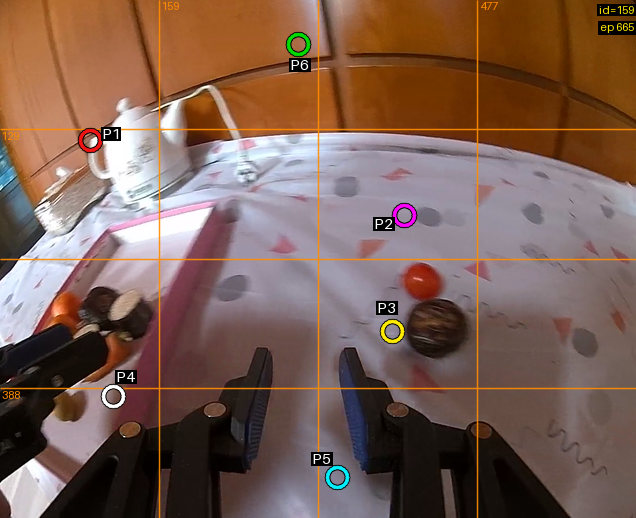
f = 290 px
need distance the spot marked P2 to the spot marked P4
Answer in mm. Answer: 318
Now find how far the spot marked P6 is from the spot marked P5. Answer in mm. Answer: 519
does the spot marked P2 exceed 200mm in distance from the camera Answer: Yes.
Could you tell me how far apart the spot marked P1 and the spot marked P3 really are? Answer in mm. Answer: 900
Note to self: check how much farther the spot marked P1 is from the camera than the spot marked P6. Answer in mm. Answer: 216
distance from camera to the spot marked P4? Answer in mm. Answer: 155
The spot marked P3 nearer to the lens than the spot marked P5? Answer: No.
